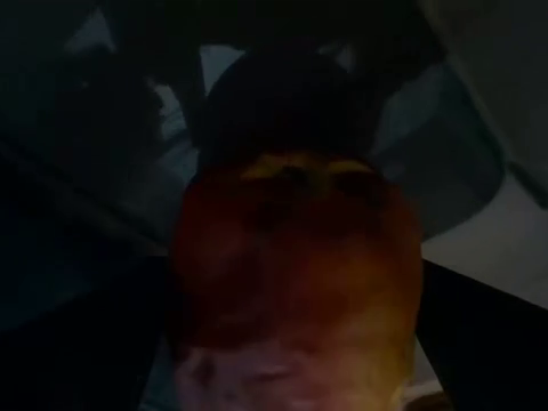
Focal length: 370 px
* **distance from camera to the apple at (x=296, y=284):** 7.5cm
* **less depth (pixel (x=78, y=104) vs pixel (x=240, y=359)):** pixel (x=240, y=359)
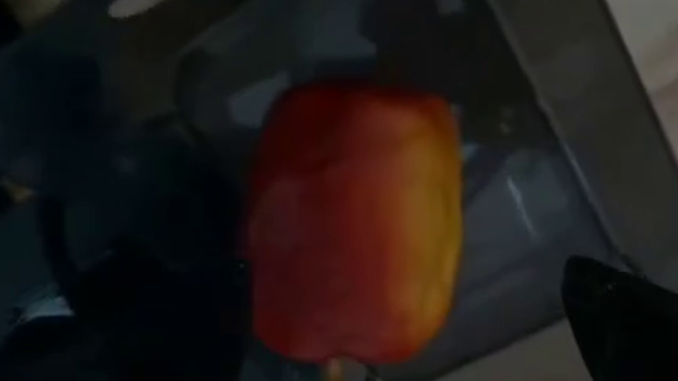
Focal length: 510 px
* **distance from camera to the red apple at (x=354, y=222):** 14.0cm
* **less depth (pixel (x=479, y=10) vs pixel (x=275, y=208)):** pixel (x=275, y=208)
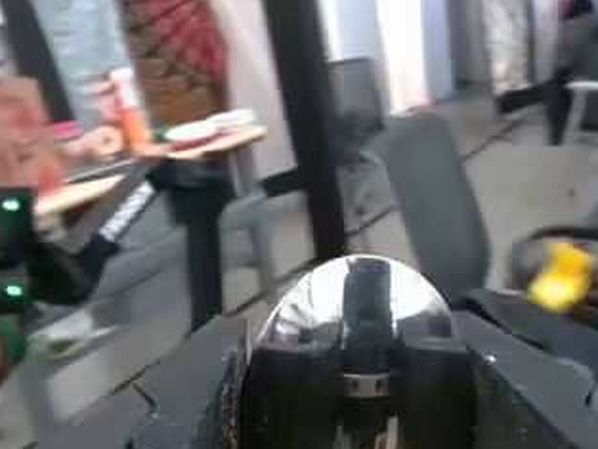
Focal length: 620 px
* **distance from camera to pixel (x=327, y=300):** 9.9cm
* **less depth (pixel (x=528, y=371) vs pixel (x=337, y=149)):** pixel (x=528, y=371)
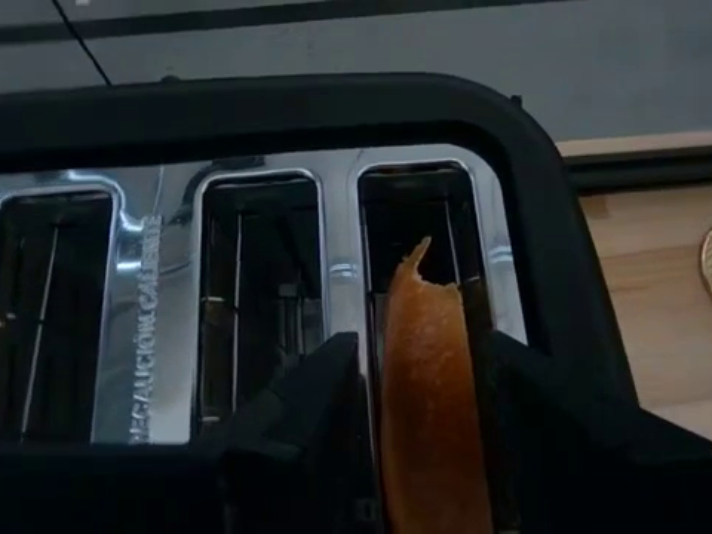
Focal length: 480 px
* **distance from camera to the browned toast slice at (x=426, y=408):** 10.5cm
